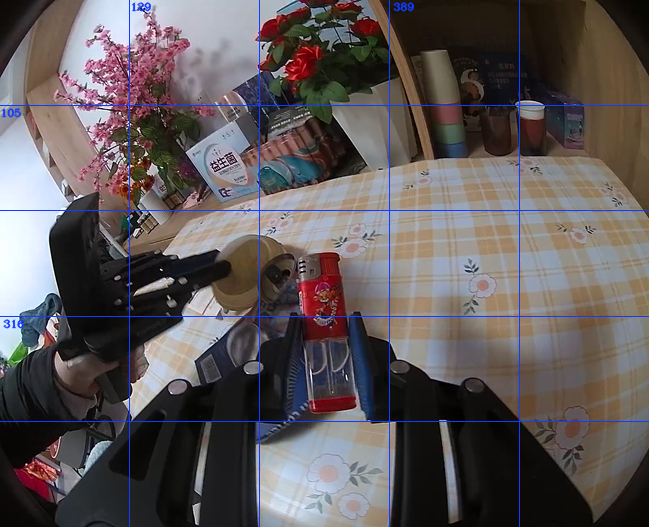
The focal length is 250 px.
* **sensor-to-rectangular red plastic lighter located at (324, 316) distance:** 12.3 cm.
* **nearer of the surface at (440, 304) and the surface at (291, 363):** The surface at (291, 363).
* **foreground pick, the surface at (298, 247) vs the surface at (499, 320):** The surface at (499, 320).
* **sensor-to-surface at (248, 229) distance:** 52.2 cm.
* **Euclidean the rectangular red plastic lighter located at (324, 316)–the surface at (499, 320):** 18.1 cm.
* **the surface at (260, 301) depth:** 24.2 cm.
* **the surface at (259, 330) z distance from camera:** 22.2 cm.
